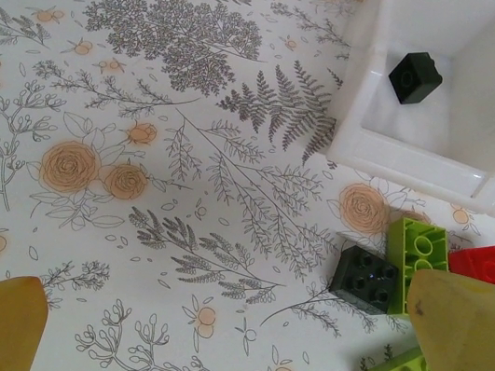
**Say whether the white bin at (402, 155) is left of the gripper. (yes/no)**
no

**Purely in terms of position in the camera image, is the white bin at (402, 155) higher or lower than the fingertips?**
higher

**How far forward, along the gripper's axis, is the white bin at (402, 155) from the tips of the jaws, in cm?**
roughly 15.4 cm

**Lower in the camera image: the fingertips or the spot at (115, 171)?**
the fingertips

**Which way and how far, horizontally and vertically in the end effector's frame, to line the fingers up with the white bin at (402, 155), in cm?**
right by 12.2 cm; down by 3.4 cm

